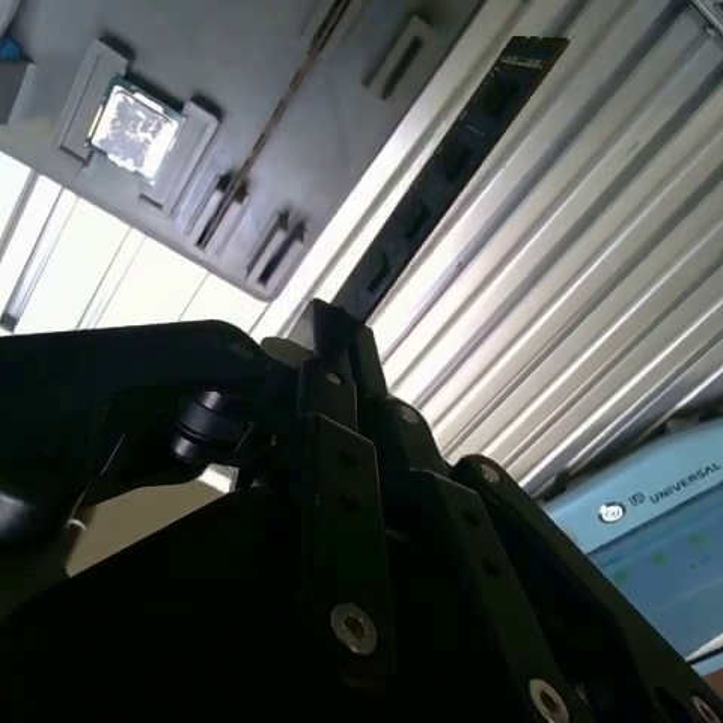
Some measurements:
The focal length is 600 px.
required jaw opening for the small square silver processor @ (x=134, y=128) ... 3.5 cm
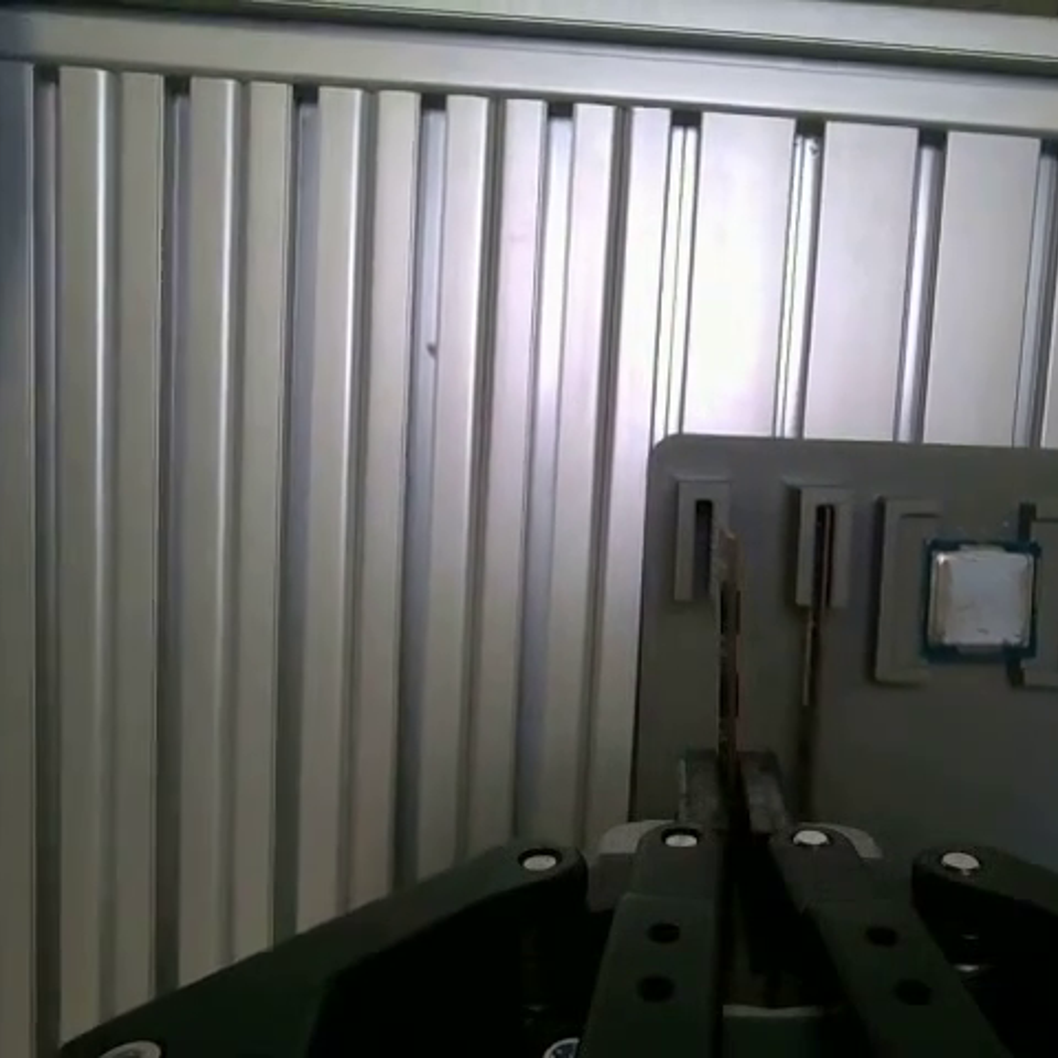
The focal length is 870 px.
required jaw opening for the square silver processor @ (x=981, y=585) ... 3.2 cm
